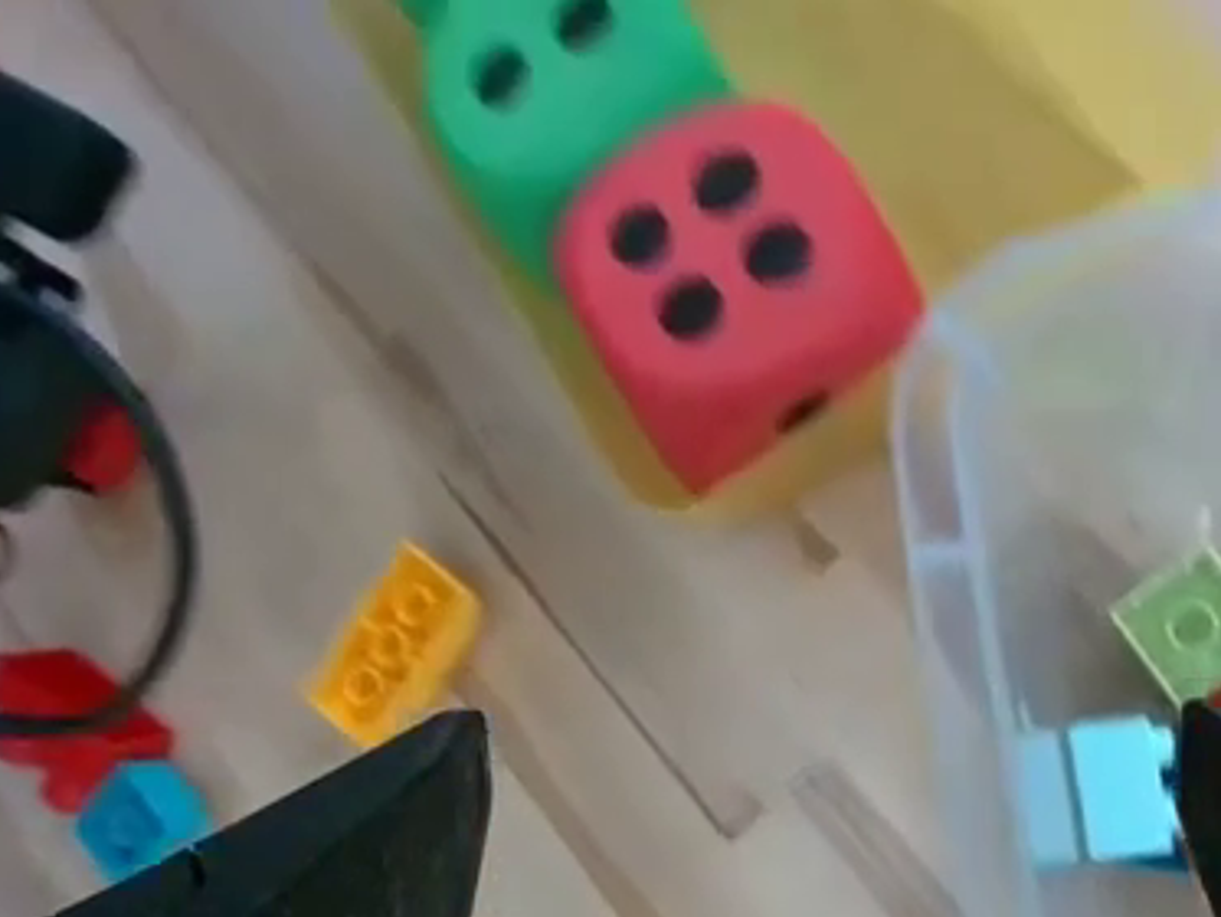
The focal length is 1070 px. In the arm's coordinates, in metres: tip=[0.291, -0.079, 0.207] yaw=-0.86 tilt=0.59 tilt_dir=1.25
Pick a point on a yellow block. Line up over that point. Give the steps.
Yellow block: at (404, 643)
Going straight down, the gripper lands at: (958, 757)
Offset right in the image ≈ -0.197 m
Offset up in the image ≈ 0.033 m
Image right, in the arm's axes = (cos(yaw), sin(yaw)) = (cos(-0.86), sin(-0.86)) = (0.652, -0.758)
Image up, in the arm's axes = (-sin(yaw), cos(yaw)) = (0.758, 0.652)
Move = offset right · image right + offset up · image up = -0.197 · (0.652, -0.758) + 0.033 · (0.758, 0.652) = (-0.103, 0.171) m
Target = tip + move = (0.291, -0.079) + (-0.103, 0.171) = (0.188, 0.092) m
Distance to move = √((-0.103)² + 0.171²) = 0.200 m
Already lined up (within 0.02 m)? 0.200 ≥ 0.02, so no
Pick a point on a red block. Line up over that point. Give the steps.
Red block: at (731, 263)
Going straight down, the gripper lands at: (958, 757)
Offset right in the image ≈ -0.061 m
Offset up in the image ≈ 0.119 m
Image right, in the arm's axes = (cos(yaw), sin(yaw)) = (cos(-0.86), sin(-0.86)) = (0.652, -0.758)
Image up, in the arm's axes = (-sin(yaw), cos(yaw)) = (0.758, 0.652)
Move = offset right · image right + offset up · image up = -0.061 · (0.652, -0.758) + 0.119 · (0.758, 0.652) = (0.050, 0.124) m
Target = tip + move = (0.291, -0.079) + (0.050, 0.124) = (0.341, 0.045) m
Distance to move = √(0.050² + 0.124²) = 0.134 m
Already lined up (within 0.02 m)? 0.134 ≥ 0.02, so no
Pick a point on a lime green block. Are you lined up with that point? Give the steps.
Lime green block: at (1202, 636)
Going straight down, the gripper lands at: (958, 757)
Offset right in the image ≈ 0.047 m
Offset up in the image ≈ 0.030 m
Image right, in the arm's axes = (cos(yaw), sin(yaw)) = (cos(-0.86), sin(-0.86)) = (0.652, -0.758)
Image up, in the arm's axes = (-sin(yaw), cos(yaw)) = (0.758, 0.652)
Move = offset right · image right + offset up · image up = 0.047 · (0.652, -0.758) + 0.030 · (0.758, 0.652) = (0.053, -0.016) m
Target = tip + move = (0.291, -0.079) + (0.053, -0.016) = (0.344, -0.095) m
Distance to move = √(0.053² + (-0.016)²) = 0.055 m
Lined up (within 0.02 m)? 0.055 ≥ 0.02, so no
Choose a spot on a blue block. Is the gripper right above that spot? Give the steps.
Blue block: at (148, 813)
Going straight down, the gripper lands at: (958, 757)
Offset right in the image ≈ -0.296 m
Offset up in the image ≈ -0.025 m
Image right, in the arm's axes = (cos(yaw), sin(yaw)) = (cos(-0.86), sin(-0.86)) = (0.652, -0.758)
Image up, in the arm's axes = (-sin(yaw), cos(yaw)) = (0.758, 0.652)
Move = offset right · image right + offset up · image up = -0.296 · (0.652, -0.758) + (-0.025) · (0.758, 0.652) = (-0.212, 0.208) m
Target = tip + move = (0.291, -0.079) + (-0.212, 0.208) = (0.079, 0.129) m
Distance to move = √((-0.212)² + 0.208²) = 0.297 m
Lined up (within 0.02 m)? 0.297 ≥ 0.02, so no
